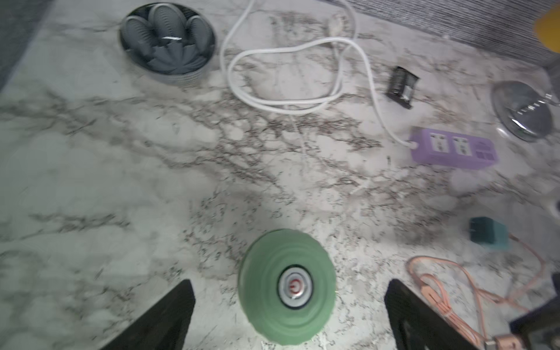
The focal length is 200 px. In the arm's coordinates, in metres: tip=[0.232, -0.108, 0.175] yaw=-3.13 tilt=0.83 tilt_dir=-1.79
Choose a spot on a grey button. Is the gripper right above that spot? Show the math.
Grey button: at (294, 288)
Where the gripper would land: (271, 276)
Offset right in the image ≈ 0.018 m
Offset up in the image ≈ -0.008 m
Image right, in the arm's axes = (cos(yaw), sin(yaw)) = (cos(-3.13), sin(-3.13)) = (-1.000, -0.012)
Image up, in the arm's axes = (-sin(yaw), cos(yaw)) = (0.012, -1.000)
Move = offset right × image right + offset up × image up = 0.018 × (-1.000, -0.012) + (-0.008) × (0.012, -1.000) = (-0.018, 0.008) m
Target = tip + move = (0.232, -0.108) + (-0.018, 0.008) = (0.214, -0.100) m
Length of the move = √((-0.018)² + 0.008²) = 0.01970 m
Lined up (within 0.02 m)? 0.01970 < 0.02, so yes
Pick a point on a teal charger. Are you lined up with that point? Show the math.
Teal charger: at (488, 235)
Where the gripper would land: (271, 276)
Offset right in the image ≈ 0.361 m
Offset up in the image ≈ 0.035 m
Image right, in the arm's axes = (cos(yaw), sin(yaw)) = (cos(-3.13), sin(-3.13)) = (-1.000, -0.012)
Image up, in the arm's axes = (-sin(yaw), cos(yaw)) = (0.012, -1.000)
Move = offset right × image right + offset up × image up = 0.361 × (-1.000, -0.012) + 0.035 × (0.012, -1.000) = (-0.361, -0.039) m
Target = tip + move = (0.232, -0.108) + (-0.361, -0.039) = (-0.129, -0.147) m
Length of the move = √((-0.361)² + (-0.039)²) = 0.363 m
Lined up (within 0.02 m)? 0.363 ≥ 0.02, so no
